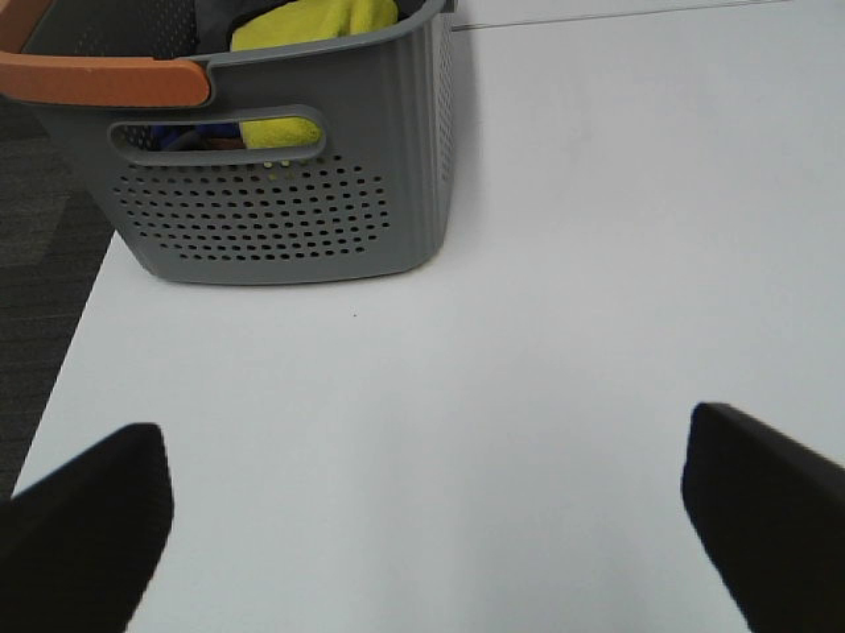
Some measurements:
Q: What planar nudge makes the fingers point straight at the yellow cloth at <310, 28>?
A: Relative to where the gripper currently aims, the yellow cloth at <310, 28> lies 73 mm left and 80 mm up.
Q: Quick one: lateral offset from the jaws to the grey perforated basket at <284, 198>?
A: Measured sideways from the fingers, the position of the grey perforated basket at <284, 198> is 78 mm left.
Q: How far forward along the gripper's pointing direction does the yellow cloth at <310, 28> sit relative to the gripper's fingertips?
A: The forward offset of the yellow cloth at <310, 28> from the gripper's fingertips along the gripper's axis is 411 mm.
